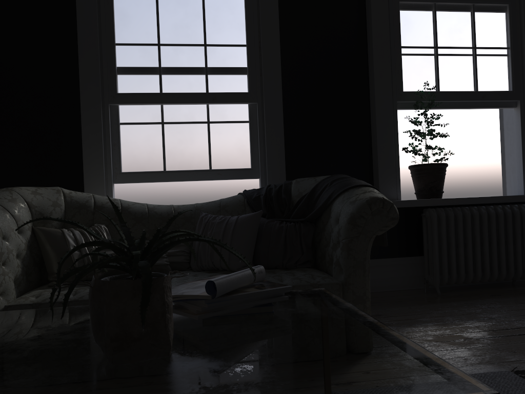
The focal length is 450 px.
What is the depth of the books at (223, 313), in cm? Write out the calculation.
Edges: (173, 312), (272, 309)
True size ≈ 33.2 cm
Size in the image = √((272 − 173)² + (312 − 309)²) = 99 px
Distance from the camera = focal length × true size ÷ size in the image = 450 × 33.2 ÷ 99 = 150.9 cm
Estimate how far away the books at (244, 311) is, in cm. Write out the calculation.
Edges: (214, 316), (273, 308)
True size ≈ 20.2 cm
Size in the image = √((273 − 214)² + (316 − 308)²) = 60 px
Distance from the camera = focal length × true size ÷ size in the image = 450 × 20.2 ÷ 60 = 151.5 cm
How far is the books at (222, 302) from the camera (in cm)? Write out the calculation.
Edges: (173, 307), (284, 295)
True size ≈ 37.7 cm
Size in the image = √((284 − 173)² + (307 − 295)²) = 112 px
Distance from the camera = focal length × true size ÷ size in the image = 450 × 37.7 ÷ 112 = 151.5 cm
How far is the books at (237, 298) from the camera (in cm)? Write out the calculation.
Edges: (186, 305), (291, 287)
True size ≈ 35.9 cm
Size in the image = √((291 − 186)² + (305 − 287)²) = 107 px
Distance from the camera = focal length × true size ÷ size in the image = 450 × 35.9 ÷ 107 = 151.0 cm
